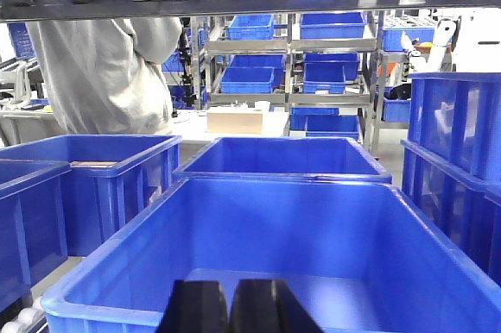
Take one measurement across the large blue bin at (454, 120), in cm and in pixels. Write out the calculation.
Real span ≈ 15.2 cm
Opposite edges: (454, 72), (454, 164)
Span in pixels = 164 - 72 = 92 px
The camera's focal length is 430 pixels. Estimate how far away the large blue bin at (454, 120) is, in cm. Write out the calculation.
Depth = focal length × real span / span in pixels = 430 × 15.2 / 92 = 71.0 cm
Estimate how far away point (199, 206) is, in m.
0.713
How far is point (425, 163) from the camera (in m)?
0.837
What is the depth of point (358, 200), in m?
0.623
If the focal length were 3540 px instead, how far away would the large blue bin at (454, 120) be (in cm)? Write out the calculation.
Depth = focal length × real span / span in pixels = 3540 × 15.2 / 92 = 584.9 cm
